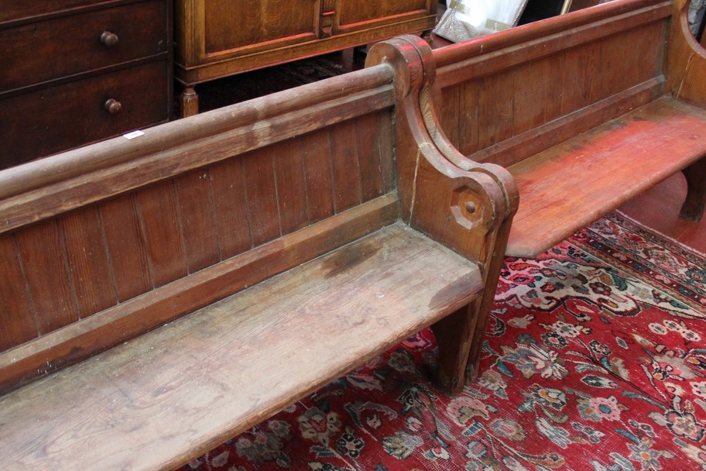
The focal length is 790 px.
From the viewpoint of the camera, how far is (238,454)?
2.30 m

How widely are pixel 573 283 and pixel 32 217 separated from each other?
2245 millimetres

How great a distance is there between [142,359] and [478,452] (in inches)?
42.6

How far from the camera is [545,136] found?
3.14 m

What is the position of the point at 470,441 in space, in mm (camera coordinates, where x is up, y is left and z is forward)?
(-633, -361, 2448)

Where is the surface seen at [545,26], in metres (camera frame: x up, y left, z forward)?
(0.75, -0.69, 2.89)

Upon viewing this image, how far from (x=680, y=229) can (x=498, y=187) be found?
188 cm

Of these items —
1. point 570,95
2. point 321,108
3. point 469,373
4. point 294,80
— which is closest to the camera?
point 321,108

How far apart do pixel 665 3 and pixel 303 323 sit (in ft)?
8.03

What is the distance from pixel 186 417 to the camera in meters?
1.77

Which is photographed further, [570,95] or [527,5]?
[527,5]

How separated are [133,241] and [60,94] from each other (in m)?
1.72

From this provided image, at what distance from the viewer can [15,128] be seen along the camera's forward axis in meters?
3.26

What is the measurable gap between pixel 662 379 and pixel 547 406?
0.48 metres

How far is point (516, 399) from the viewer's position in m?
2.64

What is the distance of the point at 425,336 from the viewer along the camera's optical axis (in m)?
2.87

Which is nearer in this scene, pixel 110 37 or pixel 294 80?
pixel 110 37

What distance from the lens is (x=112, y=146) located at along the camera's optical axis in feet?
5.83

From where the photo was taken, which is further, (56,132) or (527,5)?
(527,5)

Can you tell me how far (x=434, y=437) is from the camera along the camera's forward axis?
8.04 ft

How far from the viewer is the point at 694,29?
4.59 meters

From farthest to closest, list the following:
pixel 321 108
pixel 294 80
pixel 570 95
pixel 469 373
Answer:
pixel 294 80
pixel 570 95
pixel 469 373
pixel 321 108

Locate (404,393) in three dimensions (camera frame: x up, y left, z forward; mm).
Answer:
(-516, -168, 2600)
